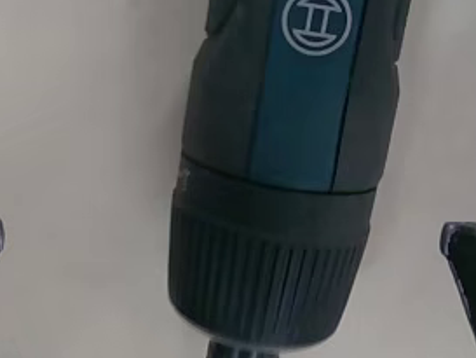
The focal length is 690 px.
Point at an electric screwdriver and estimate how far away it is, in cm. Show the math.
Pixel: (292, 105)
Opposite edges: (184, 139), (381, 175)
Size in the image = sqrt((381 - 184)^2 + (175 - 139)^2) = 200 px
Physical size: about 3.8 cm
Distance = focal length * physical size / size in the image = 690 * 3.8 / 200 = 13.1 cm
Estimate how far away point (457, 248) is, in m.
0.111
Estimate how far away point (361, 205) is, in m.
0.128
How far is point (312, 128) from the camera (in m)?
0.120
